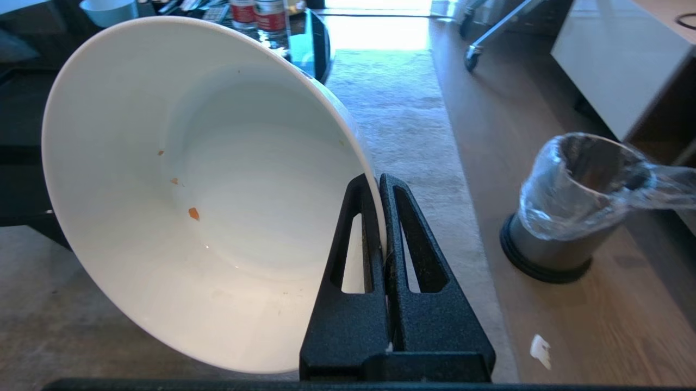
depth order the point at [625, 214] vs the point at [628, 283] - farther:
the point at [628, 283]
line length the white scrap at [539, 348] to the bin at [571, 212]:
32 centimeters
3D dist the point at [66, 271] to the point at [657, 141]:
171 centimeters
